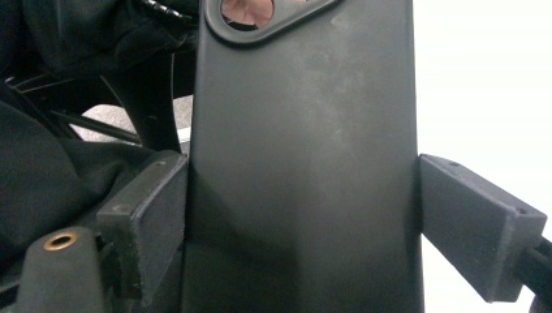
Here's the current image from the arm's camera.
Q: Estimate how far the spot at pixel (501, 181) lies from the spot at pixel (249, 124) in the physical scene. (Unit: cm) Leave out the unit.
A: 25.2
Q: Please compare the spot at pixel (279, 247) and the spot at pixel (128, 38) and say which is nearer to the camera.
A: spot at pixel (279, 247)
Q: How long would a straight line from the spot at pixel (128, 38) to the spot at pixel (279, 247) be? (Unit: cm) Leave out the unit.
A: 28.0
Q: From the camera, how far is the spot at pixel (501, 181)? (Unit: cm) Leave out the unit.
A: 23.7
